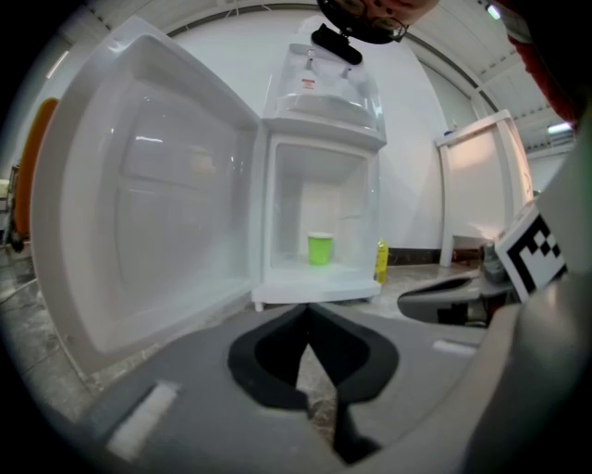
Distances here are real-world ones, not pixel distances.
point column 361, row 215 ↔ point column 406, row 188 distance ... 557 mm
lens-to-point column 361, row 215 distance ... 345 mm
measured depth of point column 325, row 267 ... 360 mm
